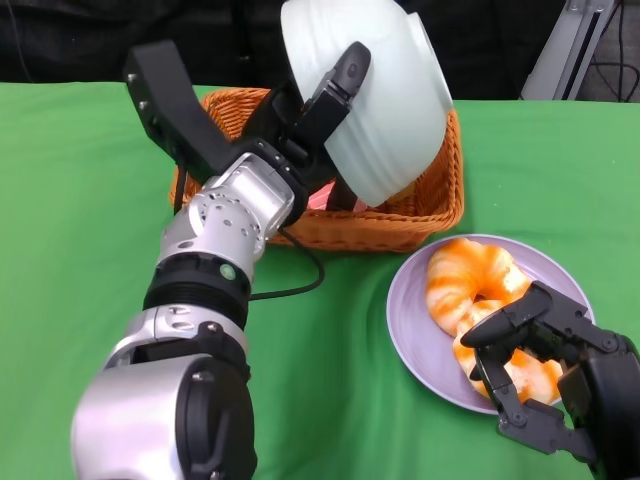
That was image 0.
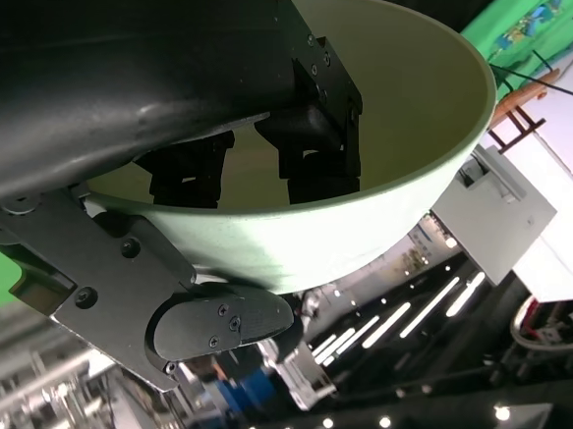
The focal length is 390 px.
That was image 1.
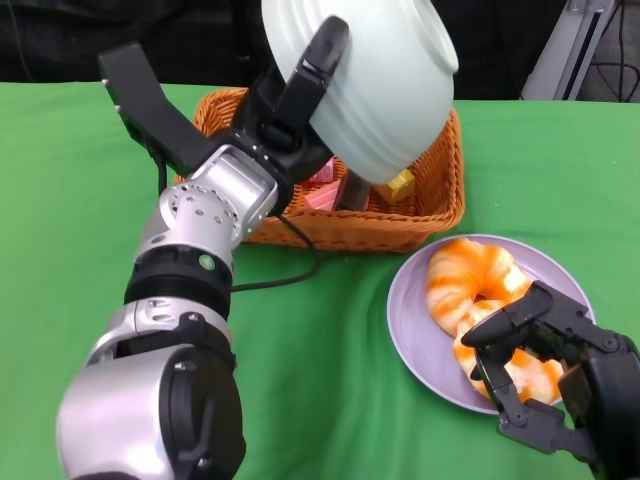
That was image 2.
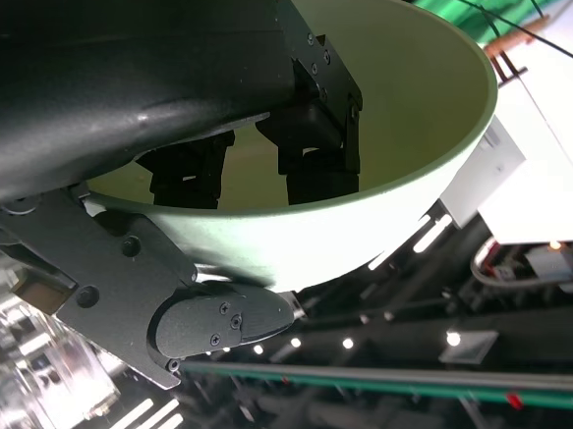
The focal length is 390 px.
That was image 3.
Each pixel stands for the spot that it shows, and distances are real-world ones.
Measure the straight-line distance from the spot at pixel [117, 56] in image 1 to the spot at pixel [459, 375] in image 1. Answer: Approximately 5.00 m.
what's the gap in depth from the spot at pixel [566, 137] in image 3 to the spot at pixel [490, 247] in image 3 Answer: 3.04 m farther.
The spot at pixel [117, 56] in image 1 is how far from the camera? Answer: I'd estimate 0.07 m.
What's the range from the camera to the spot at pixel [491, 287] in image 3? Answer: About 4.15 m from the camera.
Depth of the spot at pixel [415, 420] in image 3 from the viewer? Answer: Its depth is about 3.57 m.
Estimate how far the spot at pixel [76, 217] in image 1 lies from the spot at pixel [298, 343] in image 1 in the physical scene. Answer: 2.13 m
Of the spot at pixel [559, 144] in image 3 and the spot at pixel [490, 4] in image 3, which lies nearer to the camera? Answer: That's the spot at pixel [490, 4] in image 3.
